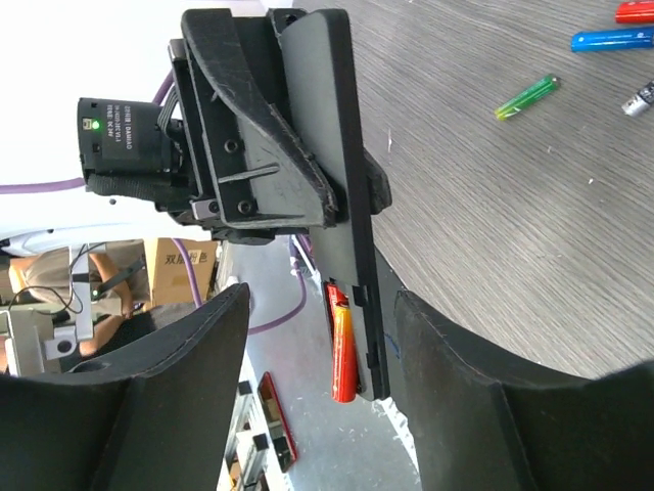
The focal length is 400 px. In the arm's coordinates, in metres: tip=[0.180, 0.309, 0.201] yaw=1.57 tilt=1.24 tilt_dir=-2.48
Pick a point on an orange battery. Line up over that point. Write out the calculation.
Orange battery: at (343, 370)
Where the gripper would land: (348, 291)
Error right in the picture ≈ -0.007 m
Error up in the picture ≈ -0.034 m
Picture right, in the arm's axes = (cos(yaw), sin(yaw)) = (cos(1.57), sin(1.57)) = (0.001, 1.000)
Picture up, in the arm's axes = (-sin(yaw), cos(yaw)) = (-1.000, 0.001)
Move = error right * picture right + error up * picture up = -0.007 * (0.001, 1.000) + (-0.034) * (-1.000, 0.001) = (0.034, -0.007) m
New position = tip + move = (0.180, 0.309) + (0.034, -0.007) = (0.214, 0.302) m
Distance to move = sqrt(0.034^2 + (-0.007)^2) = 0.035 m
Lined up to begin with (within 0.02 m)? 0.035 >= 0.02, so no
